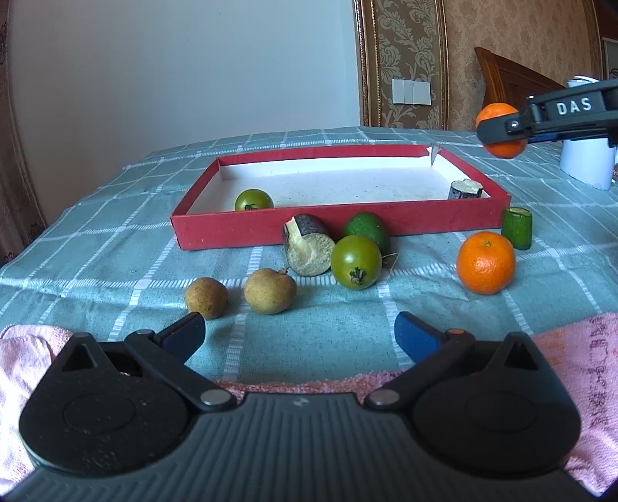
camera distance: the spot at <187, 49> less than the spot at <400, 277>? nope
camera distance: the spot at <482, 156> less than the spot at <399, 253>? nope
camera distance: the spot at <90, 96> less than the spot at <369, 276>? nope
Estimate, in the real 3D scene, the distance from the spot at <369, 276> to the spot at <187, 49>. 0.920m
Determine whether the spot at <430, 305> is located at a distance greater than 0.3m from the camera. nope
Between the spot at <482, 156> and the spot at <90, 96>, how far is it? 1.120m
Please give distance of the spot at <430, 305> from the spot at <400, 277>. 0.032m
